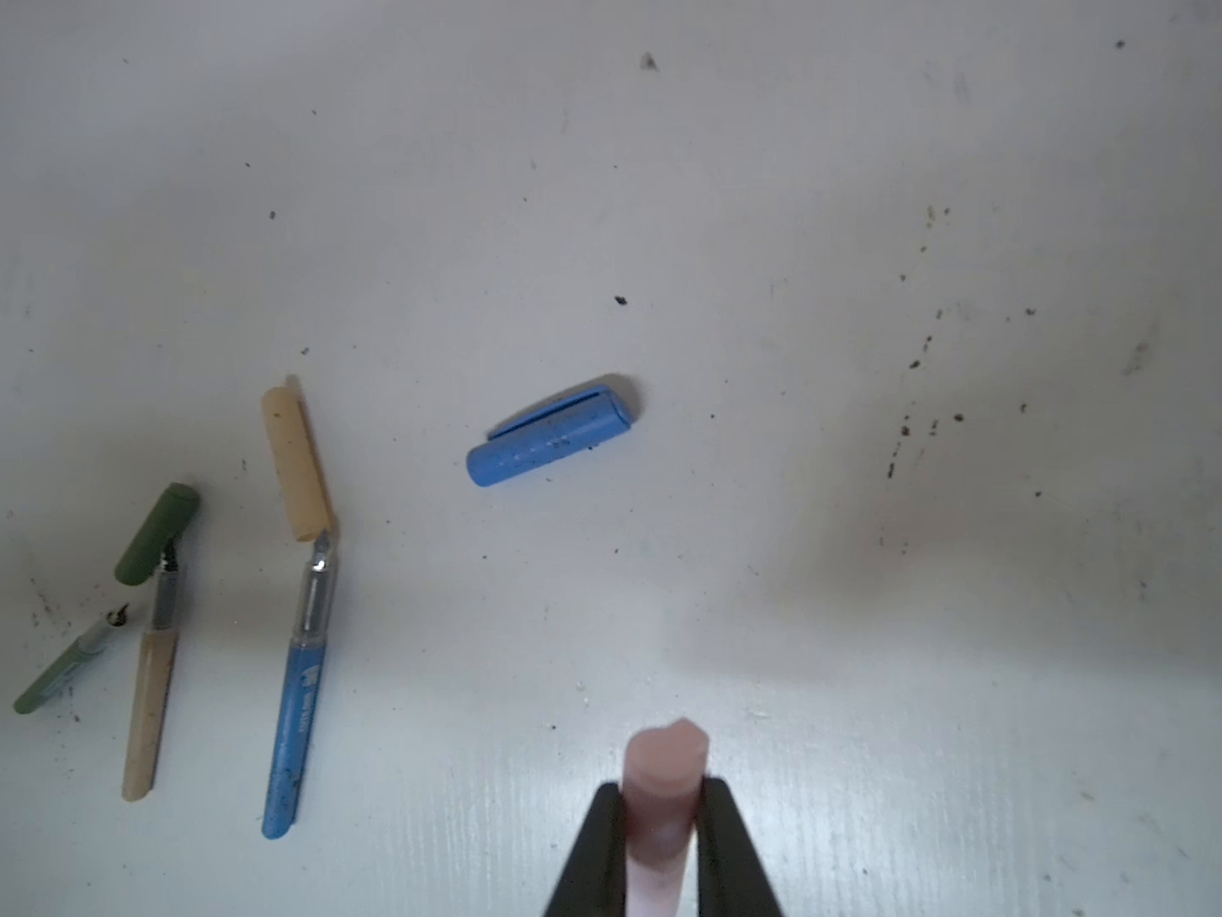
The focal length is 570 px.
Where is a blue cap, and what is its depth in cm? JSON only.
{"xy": [582, 418], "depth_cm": 17.0}
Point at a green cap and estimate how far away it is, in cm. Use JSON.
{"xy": [167, 520], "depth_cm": 25.2}
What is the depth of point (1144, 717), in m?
0.13
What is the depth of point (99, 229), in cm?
28.8
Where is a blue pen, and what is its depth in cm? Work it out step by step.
Position in the image: (307, 647)
Edge pixels: (278, 837), (325, 531)
Size in the image = sqrt((325 - 278)^2 + (837 - 531)^2) = 310 px
True size: about 12.0 cm
Distance = focal length * true size / size in the image = 570 * 12.0 / 310 = 22.1 cm
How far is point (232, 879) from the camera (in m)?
0.25
